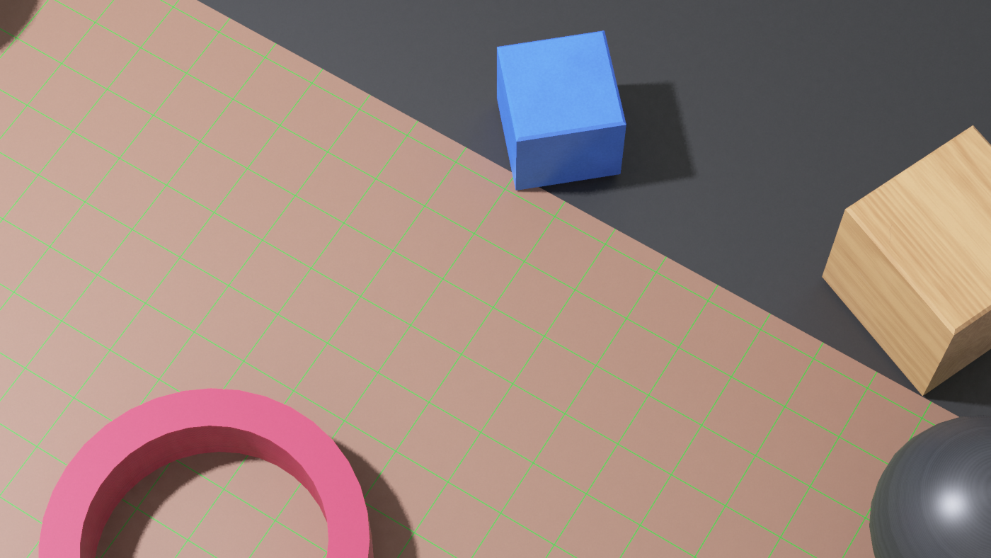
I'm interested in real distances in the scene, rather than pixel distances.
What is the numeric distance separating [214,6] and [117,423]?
0.565ft

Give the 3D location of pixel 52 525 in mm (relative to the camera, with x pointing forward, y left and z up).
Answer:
(626, 136, -76)

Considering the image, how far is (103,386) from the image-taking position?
67.1 centimetres

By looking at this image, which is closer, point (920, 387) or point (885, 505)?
point (885, 505)

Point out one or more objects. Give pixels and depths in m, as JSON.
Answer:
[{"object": "block", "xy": [560, 110], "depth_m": 0.673}]

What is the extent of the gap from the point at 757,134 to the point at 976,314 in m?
0.12

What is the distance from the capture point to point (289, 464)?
64.8 cm

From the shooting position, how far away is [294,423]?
640 millimetres

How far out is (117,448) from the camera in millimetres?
636

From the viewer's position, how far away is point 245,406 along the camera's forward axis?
642mm

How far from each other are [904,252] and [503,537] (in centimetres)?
15.5

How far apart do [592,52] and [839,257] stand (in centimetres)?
10.7

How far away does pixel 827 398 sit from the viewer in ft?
2.19

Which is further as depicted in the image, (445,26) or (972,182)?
(445,26)

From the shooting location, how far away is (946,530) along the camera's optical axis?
58.7cm

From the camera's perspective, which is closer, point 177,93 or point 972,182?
point 972,182

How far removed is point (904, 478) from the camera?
0.60 metres

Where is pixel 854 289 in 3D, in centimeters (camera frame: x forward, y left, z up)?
(66.9, -11.8, -0.4)
